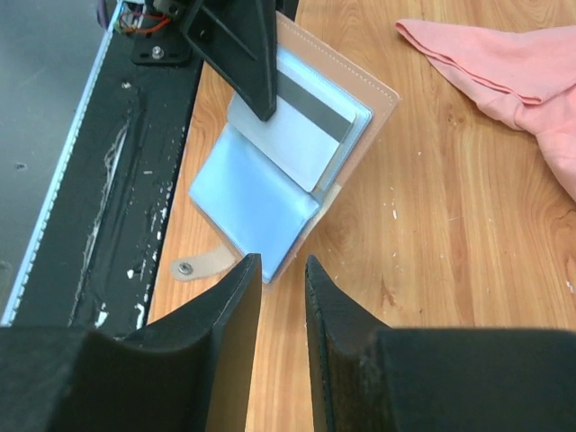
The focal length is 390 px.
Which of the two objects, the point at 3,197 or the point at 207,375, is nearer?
the point at 207,375

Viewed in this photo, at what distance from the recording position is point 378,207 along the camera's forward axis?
356 mm

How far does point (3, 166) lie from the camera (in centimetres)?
41.3

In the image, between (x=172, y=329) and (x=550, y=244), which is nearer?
(x=172, y=329)

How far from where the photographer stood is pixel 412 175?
1.198 ft

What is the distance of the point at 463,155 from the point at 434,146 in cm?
2.9

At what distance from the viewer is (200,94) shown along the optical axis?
428mm

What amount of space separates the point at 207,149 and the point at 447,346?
1.271ft

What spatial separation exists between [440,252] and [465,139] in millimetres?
121

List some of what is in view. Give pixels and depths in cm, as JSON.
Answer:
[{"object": "card holder", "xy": [264, 193], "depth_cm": 25.1}]

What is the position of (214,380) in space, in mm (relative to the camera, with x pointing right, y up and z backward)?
(-13, -30, -71)

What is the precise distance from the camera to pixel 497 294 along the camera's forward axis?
31.5cm

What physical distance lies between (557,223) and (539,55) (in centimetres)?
18.0

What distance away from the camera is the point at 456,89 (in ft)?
1.308

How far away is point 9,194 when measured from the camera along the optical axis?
1.303 feet

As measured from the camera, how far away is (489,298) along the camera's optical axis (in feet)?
1.032

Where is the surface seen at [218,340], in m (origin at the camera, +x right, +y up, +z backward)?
(-0.013, -0.024, -0.074)
